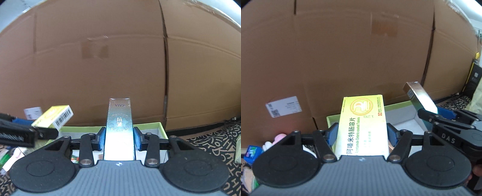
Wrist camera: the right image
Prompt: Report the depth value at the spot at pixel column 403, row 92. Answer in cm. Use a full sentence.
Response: From where the picture was taken, the spot at pixel column 403, row 92 is about 31.3 centimeters away.

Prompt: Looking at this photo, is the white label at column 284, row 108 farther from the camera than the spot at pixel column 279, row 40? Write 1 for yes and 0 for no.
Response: 1

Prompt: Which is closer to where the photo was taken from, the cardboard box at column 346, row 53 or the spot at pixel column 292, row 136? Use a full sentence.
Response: Between the spot at pixel column 292, row 136 and the cardboard box at column 346, row 53, the nearer to the camera turns out to be the spot at pixel column 292, row 136.

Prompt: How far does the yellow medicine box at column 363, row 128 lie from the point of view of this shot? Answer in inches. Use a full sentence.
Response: The yellow medicine box at column 363, row 128 sits 5.2 inches from the camera.

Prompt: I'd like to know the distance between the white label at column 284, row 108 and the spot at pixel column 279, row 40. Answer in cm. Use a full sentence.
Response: The direct distance between the white label at column 284, row 108 and the spot at pixel column 279, row 40 works out to 13.9 centimeters.

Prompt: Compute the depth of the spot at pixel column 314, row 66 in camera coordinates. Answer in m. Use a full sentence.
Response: The range from the camera to the spot at pixel column 314, row 66 is 0.182 meters.

